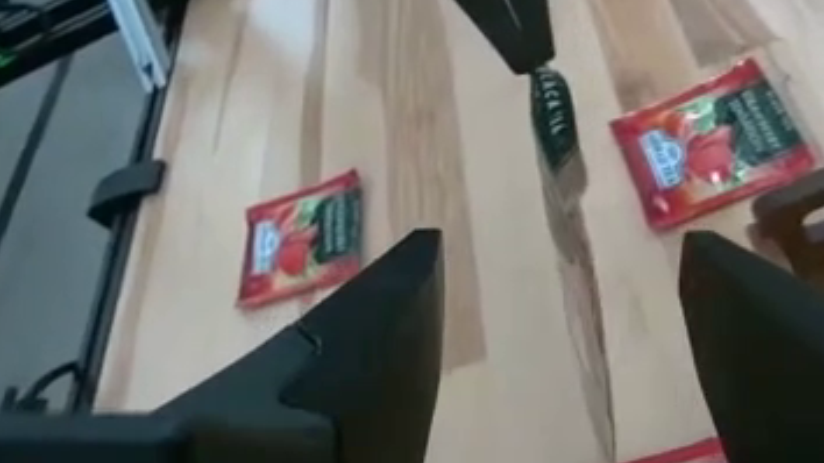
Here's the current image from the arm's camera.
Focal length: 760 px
I'm about to grab the red sachet at column 713, row 147. How wide is it? Answer in centimetres. Reply in plain English. -> Maybe 7.3 centimetres.
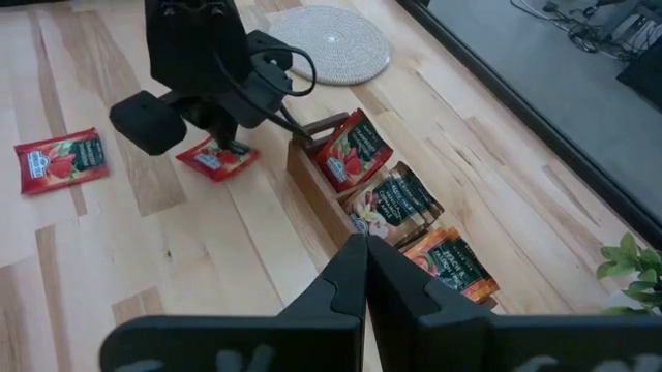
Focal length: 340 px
I'm about to grab the dark label at column 364, row 140. How wide is it? Answer in centimetres. Reply in plain English. -> Maybe 2.7 centimetres.
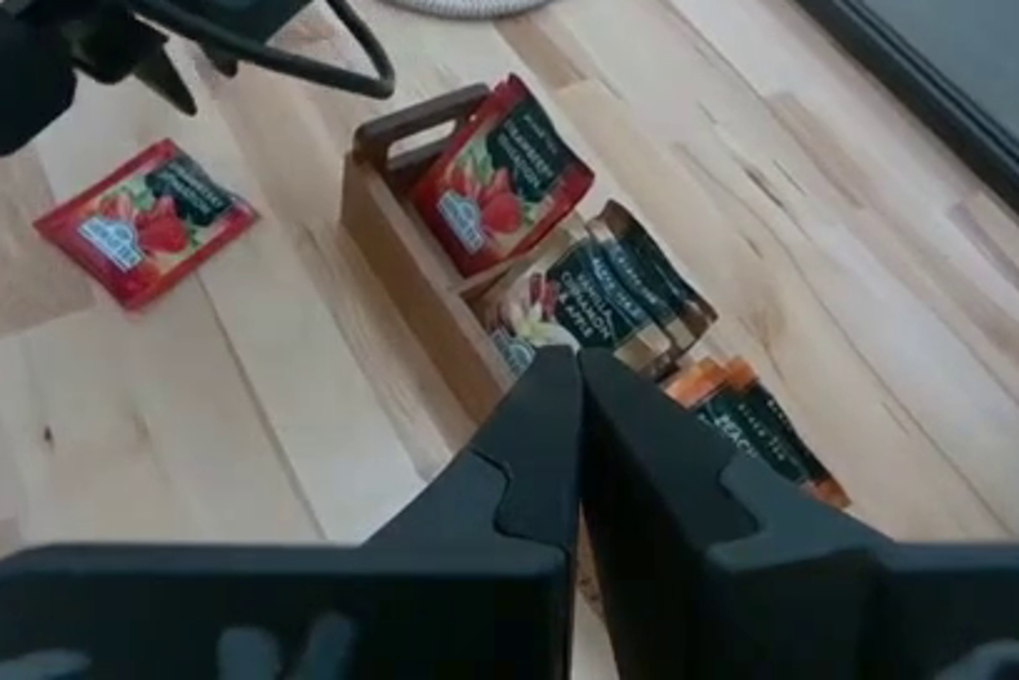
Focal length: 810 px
I'm about to grab the red tea sachet at column 153, row 218. How wide is it? Answer in centimetres. Reply in plain English. -> Maybe 7.0 centimetres.
